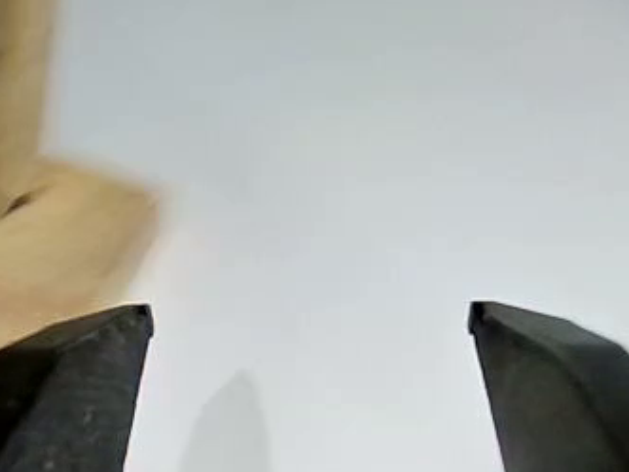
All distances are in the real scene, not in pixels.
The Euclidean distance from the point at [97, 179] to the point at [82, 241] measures 2.5 centimeters.
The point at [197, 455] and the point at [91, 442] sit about 8.4 centimeters from each other.
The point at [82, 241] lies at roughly 16.3 centimeters from the camera.
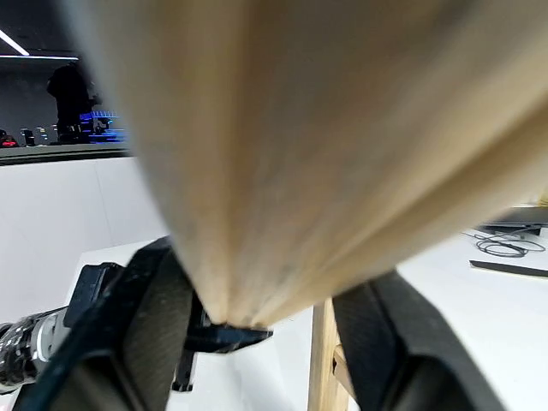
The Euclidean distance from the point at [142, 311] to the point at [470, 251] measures 81.7 centimeters.
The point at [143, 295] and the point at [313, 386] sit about 23.2 centimeters from each other.
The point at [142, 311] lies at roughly 5.8 centimeters from the camera.
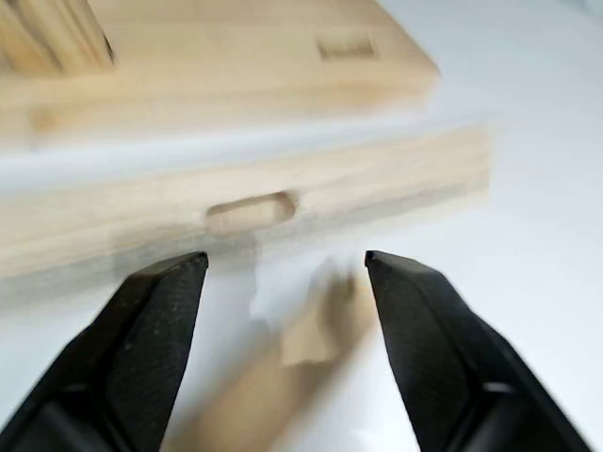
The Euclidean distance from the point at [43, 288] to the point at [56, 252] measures 1.4 centimeters.
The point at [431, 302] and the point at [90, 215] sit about 11.2 centimeters from each other.
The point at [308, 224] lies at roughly 11.6 centimeters from the camera.
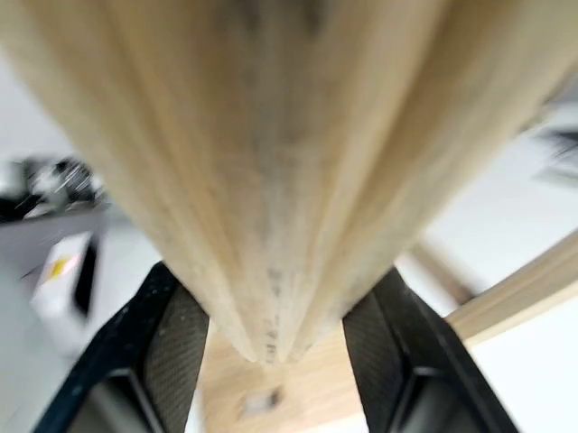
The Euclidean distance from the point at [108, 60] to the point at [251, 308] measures 5.5 centimeters.
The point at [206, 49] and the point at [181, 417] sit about 8.0 centimeters from each other.
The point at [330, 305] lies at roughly 7.0 centimeters from the camera.
